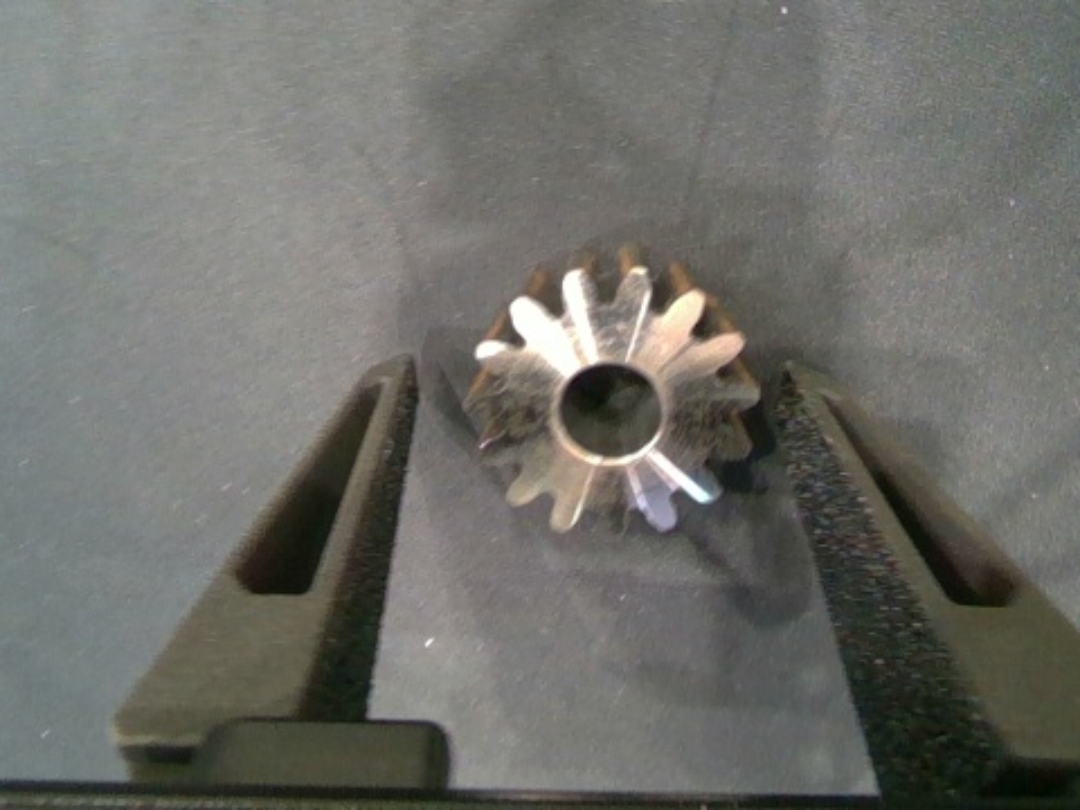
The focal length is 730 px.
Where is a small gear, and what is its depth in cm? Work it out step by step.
Location: (604, 403)
Edges: (510, 321), (718, 485)
Size in the image = sqrt((718 - 510)**2 + (485 - 321)**2) = 265 px
Actual size ~ 4.3 cm
Distance = focal length * actual size / size in the image = 730 * 4.3 / 265 = 11.8 cm
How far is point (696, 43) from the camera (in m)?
0.11
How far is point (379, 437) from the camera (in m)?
0.10
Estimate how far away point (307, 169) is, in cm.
12.4
